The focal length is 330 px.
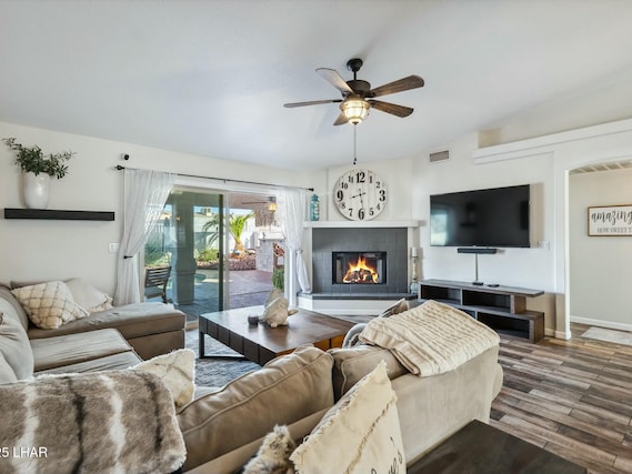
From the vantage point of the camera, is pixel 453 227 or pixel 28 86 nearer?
pixel 28 86

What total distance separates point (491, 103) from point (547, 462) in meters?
3.78

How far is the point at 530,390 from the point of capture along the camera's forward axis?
8.73 feet

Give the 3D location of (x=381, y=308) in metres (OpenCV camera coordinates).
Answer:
(1.03, 1.11, 5.17)

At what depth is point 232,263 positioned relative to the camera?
7187 mm

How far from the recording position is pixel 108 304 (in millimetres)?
3661

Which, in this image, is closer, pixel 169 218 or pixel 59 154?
pixel 59 154

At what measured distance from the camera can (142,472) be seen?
639 mm

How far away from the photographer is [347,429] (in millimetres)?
797

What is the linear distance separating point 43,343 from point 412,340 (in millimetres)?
2762

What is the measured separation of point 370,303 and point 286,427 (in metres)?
4.51

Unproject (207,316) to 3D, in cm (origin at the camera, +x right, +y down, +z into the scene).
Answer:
(-109, 80, 336)

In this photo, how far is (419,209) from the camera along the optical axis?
532 cm

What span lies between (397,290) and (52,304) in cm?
438

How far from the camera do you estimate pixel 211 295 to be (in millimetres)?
4962

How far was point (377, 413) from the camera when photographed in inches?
34.7

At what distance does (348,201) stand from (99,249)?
3.66m

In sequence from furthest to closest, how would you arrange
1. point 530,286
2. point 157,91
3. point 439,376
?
point 530,286 → point 157,91 → point 439,376

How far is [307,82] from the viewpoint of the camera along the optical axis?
2.99 metres

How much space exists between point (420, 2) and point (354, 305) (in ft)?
13.2

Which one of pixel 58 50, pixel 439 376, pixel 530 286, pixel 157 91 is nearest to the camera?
pixel 439 376

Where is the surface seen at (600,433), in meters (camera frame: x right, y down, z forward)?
(1.82, 1.25, 2.08)

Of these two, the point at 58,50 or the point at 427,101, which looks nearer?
the point at 58,50
